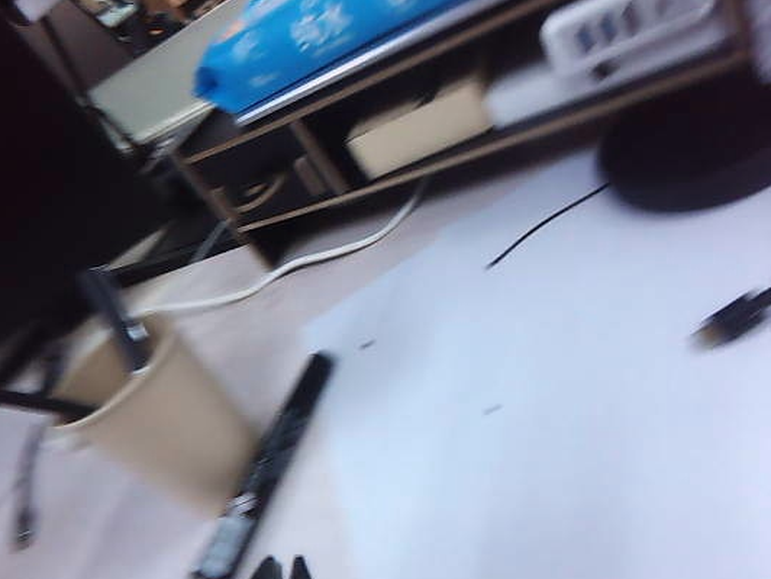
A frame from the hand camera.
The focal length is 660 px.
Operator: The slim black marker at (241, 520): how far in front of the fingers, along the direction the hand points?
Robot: Counting only the direction the gripper points, the slim black marker at (241, 520) is ahead of the jaw tips by 14.8 cm.
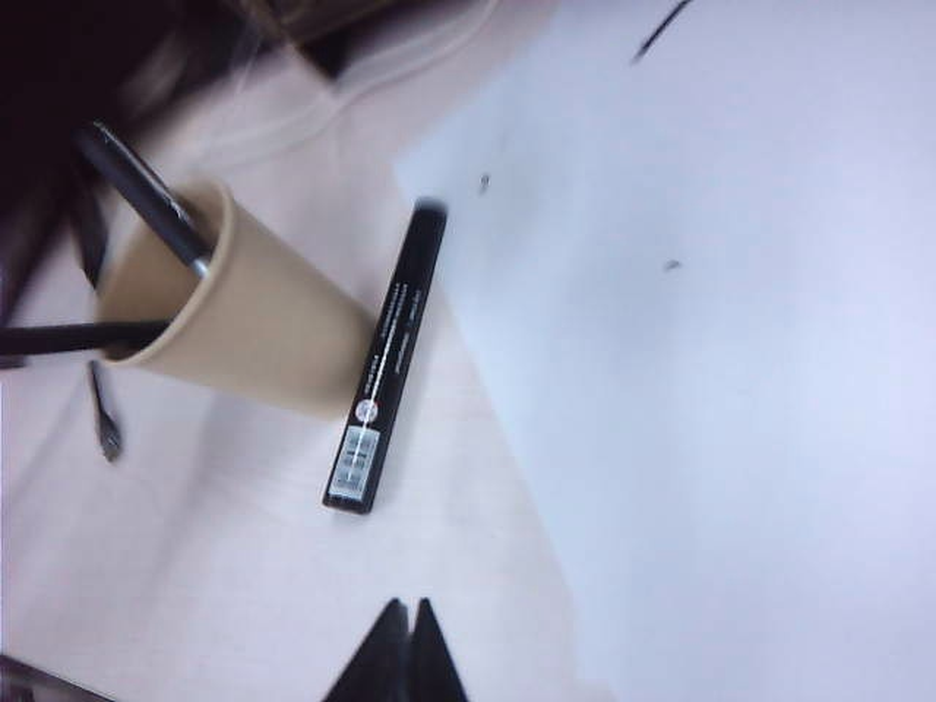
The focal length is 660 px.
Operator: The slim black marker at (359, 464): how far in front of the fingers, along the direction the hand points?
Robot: Counting only the direction the gripper points, the slim black marker at (359, 464) is ahead of the jaw tips by 12.7 cm.
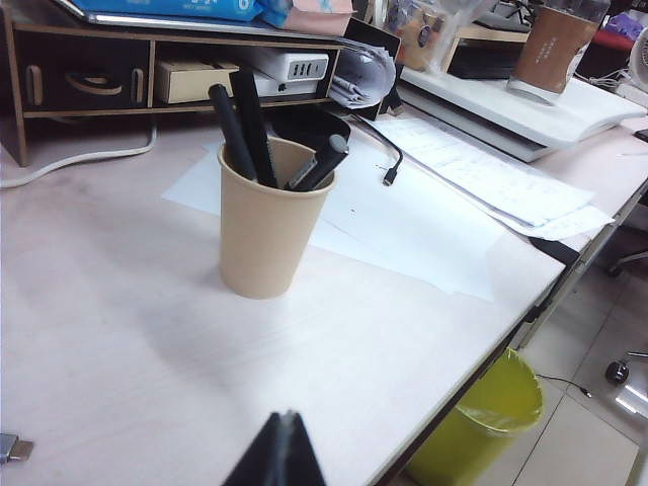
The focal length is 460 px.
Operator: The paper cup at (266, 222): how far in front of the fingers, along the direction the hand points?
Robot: Counting only the direction the gripper points, the paper cup at (266, 222) is ahead of the jaw tips by 18.1 cm.
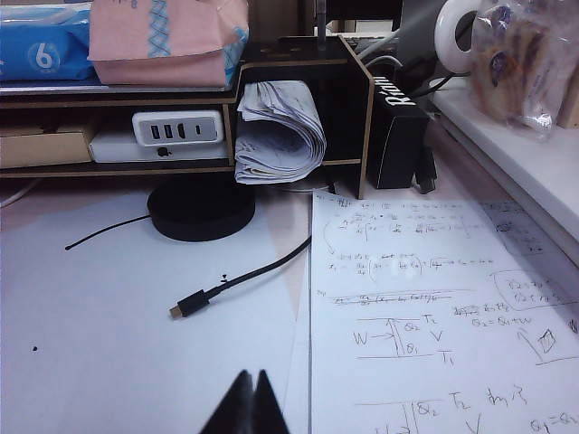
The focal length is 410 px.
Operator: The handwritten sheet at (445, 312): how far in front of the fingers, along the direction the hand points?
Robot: Counting only the direction the gripper points, the handwritten sheet at (445, 312) is ahead of the jaw tips by 15.1 cm.
